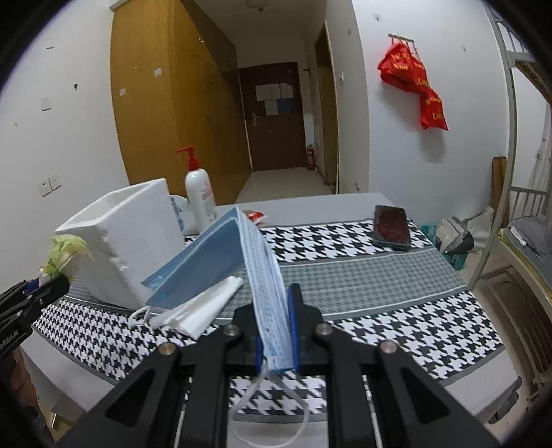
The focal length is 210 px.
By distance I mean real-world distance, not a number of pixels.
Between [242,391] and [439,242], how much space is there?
1.676m

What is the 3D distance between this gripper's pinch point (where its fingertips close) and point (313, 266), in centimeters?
21.3

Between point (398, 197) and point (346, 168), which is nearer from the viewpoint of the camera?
point (398, 197)

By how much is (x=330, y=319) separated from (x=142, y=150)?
67.47 inches

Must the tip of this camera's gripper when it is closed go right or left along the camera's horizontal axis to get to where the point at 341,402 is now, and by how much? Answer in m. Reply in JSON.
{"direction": "right", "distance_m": 0.016}

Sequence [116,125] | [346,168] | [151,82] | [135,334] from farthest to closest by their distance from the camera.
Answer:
1. [346,168]
2. [116,125]
3. [151,82]
4. [135,334]

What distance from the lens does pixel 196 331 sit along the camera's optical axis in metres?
0.233

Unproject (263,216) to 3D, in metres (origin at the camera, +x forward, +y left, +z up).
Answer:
(0.473, 0.029, 0.041)

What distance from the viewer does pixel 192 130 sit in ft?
4.871

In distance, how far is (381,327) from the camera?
218 mm

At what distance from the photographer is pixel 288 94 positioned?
314.2cm

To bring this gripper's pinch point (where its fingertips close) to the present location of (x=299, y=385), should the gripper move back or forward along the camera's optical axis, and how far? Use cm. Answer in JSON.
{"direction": "forward", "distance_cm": 4.6}

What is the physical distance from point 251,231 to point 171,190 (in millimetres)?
1627

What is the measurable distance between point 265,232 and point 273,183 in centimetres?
283.8

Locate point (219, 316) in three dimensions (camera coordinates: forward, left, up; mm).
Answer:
(266, 78, -112)

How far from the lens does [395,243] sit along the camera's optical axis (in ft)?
1.110

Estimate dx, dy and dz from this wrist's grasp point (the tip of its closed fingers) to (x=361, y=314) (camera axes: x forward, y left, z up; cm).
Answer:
(11.1, -10.7, -6.6)

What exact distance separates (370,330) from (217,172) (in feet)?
7.122

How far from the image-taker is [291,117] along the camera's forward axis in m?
3.363

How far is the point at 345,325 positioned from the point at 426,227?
62.65 inches

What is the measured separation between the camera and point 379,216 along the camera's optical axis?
1.384 ft

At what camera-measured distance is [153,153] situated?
132.5 cm

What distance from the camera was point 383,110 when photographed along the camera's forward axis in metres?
1.021

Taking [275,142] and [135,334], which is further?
[275,142]

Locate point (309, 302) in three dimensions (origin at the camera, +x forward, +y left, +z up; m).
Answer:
(0.271, -0.044, -0.091)

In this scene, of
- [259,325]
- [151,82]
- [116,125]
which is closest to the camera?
[259,325]

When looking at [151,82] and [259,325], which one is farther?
[151,82]
